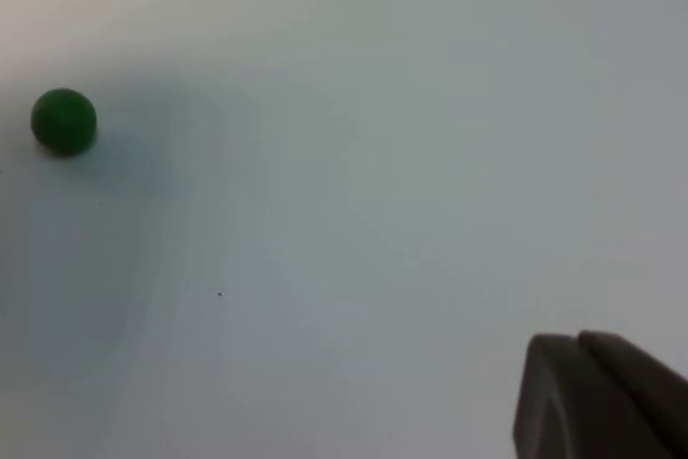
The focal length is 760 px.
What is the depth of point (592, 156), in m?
0.499
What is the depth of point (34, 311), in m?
0.443
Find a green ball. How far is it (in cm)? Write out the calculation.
Location: (62, 115)
Opposite edges: (64, 89), (64, 155)
Apparent size = 155 - 89 = 66 px
Physical size ~ 4.4 cm
Distance = focal length * physical size / apparent size = 760 * 4.4 / 66 = 50.7 cm
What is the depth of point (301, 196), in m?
0.489
